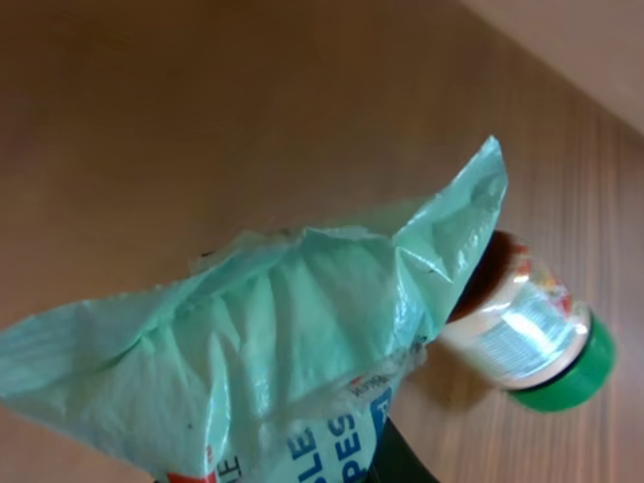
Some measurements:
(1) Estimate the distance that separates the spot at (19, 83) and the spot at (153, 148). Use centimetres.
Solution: 6.4 cm.
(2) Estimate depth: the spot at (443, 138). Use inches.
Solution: 12.0 in.
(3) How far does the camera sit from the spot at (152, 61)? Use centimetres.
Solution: 22.2 cm.
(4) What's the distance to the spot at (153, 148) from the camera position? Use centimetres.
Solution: 21.2 cm.
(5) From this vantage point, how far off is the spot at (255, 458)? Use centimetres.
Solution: 6.6 cm.
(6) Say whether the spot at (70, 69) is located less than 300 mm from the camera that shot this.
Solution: Yes.
